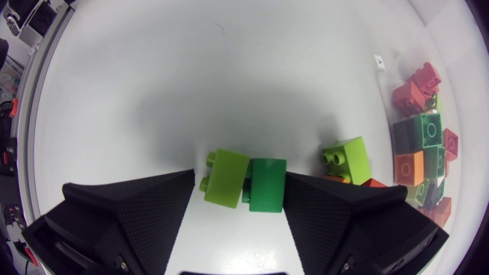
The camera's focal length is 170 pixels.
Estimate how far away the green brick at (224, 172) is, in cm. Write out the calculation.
Actual span ≈ 3.2 cm
Opposite edges: (216, 203), (230, 151)
Apparent span = sqrt((230 - 216)^2 + (203 - 151)^2) = 54 px
Depth = focal length * actual span / apparent span = 170 * 3.2 / 54 = 10.1 cm
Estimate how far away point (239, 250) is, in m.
0.112
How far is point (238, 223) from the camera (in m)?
0.117
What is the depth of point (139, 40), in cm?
14.4
